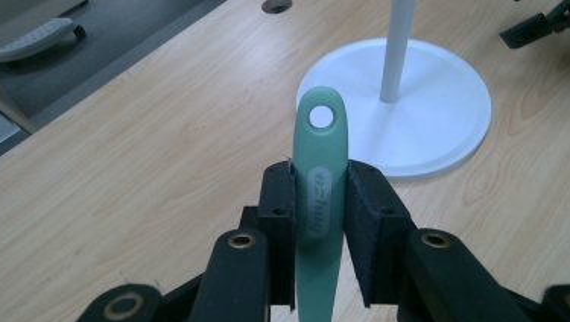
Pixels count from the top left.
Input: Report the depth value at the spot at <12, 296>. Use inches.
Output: Roughly 12.4 in
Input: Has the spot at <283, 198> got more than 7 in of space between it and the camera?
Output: No
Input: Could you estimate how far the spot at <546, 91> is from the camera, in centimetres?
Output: Roughly 35.4 cm
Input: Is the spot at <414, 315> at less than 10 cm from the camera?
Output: Yes
